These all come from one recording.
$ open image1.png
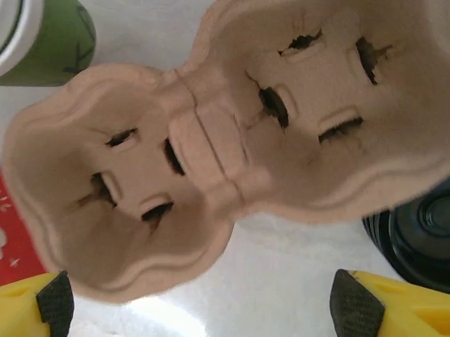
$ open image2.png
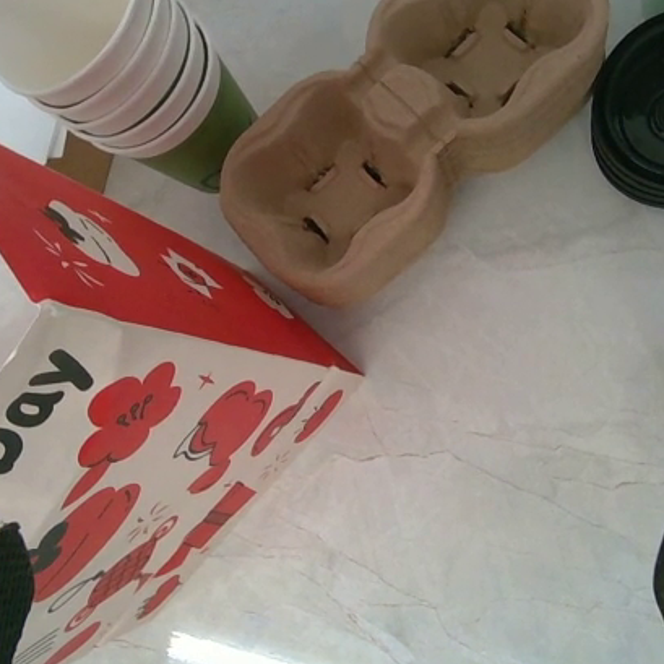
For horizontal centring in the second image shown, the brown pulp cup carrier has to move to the left.
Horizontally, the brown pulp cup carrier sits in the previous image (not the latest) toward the right.
